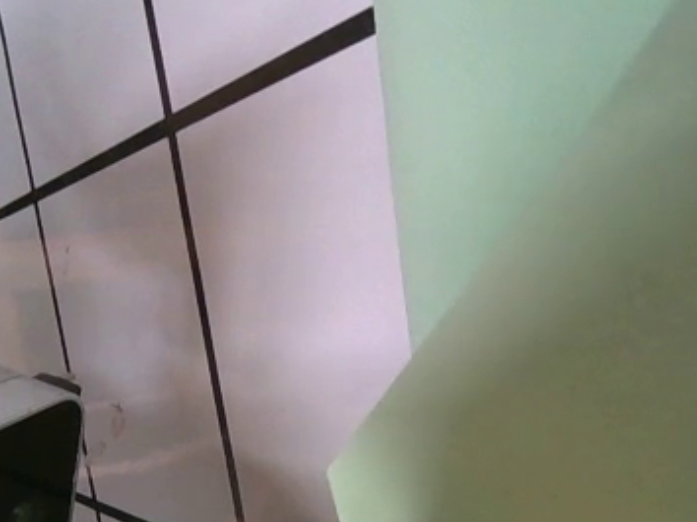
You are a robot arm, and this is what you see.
further back: the spot at 331,14 or the spot at 146,479: the spot at 146,479
the spot at 22,495 z-depth: 12.9 centimetres
depth separation the spot at 570,353 to the spot at 371,513: 2.6 centimetres
the spot at 182,178 observed depth: 17.3 centimetres
distance between the spot at 182,178 and the spot at 22,495: 7.4 centimetres
sensor-to-spot at 377,363 distance: 12.8 centimetres
range the spot at 570,353 to the spot at 331,14: 7.4 centimetres
